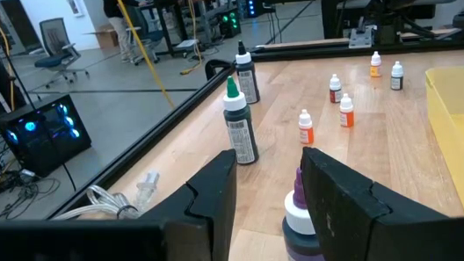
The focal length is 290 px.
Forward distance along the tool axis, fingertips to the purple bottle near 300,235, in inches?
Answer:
2.9 inches.
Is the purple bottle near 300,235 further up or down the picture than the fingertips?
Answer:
Down.
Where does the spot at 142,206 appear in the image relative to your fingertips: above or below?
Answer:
Below.
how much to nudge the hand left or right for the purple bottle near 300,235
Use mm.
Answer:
35 millimeters to the right.
